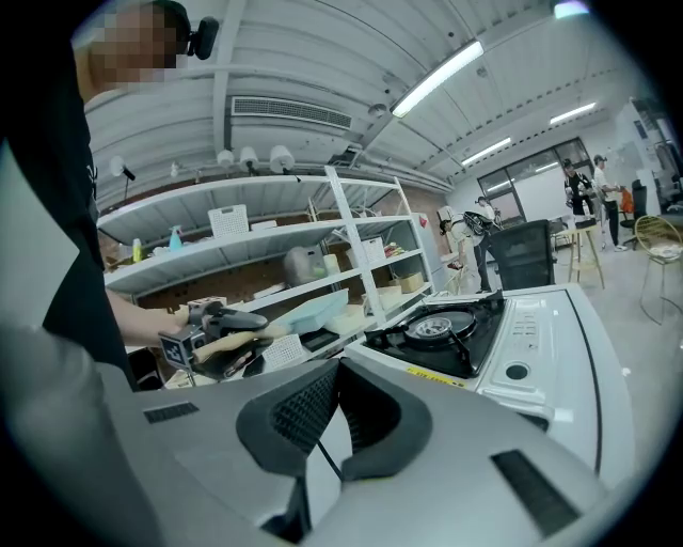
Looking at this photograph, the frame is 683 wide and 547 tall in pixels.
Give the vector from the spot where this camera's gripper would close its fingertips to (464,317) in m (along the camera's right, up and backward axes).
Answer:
(0.221, -0.017, -0.131)

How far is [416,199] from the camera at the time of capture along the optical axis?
11.142 ft

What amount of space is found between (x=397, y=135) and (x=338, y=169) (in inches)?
47.86

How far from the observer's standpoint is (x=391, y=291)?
56.08 inches

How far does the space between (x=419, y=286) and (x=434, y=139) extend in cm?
292.5

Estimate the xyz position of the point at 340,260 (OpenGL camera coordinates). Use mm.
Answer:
(-7, 213, -1991)

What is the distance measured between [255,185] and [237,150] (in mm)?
809

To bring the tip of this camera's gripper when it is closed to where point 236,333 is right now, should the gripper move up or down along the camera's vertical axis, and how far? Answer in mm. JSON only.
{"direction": "down", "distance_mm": 45}

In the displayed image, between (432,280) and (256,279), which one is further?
(432,280)

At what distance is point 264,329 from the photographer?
0.265m

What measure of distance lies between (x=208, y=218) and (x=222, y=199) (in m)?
0.306

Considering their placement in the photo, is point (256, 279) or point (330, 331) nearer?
point (330, 331)

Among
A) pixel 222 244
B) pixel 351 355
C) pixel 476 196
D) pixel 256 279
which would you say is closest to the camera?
pixel 351 355

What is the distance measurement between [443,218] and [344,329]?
414.1 centimetres

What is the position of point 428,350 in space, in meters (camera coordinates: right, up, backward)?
(0.129, -0.110, -0.212)

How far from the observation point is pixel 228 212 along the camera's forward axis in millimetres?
886

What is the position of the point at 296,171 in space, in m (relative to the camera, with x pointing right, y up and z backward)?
(-0.590, 1.376, -1.844)

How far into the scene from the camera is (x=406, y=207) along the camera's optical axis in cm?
181.7

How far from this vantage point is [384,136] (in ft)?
6.798

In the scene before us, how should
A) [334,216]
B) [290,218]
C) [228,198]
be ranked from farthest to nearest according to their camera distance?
[334,216] → [290,218] → [228,198]

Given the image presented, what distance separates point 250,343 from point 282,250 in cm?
142.6

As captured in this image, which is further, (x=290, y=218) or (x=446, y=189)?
(x=446, y=189)

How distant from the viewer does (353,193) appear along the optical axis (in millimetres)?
1663

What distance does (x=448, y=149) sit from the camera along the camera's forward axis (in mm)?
2526

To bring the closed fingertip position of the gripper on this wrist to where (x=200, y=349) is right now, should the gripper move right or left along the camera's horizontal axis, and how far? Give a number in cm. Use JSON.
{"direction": "left", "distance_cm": 20.9}

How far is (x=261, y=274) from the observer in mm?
1525

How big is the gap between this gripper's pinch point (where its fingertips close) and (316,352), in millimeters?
995
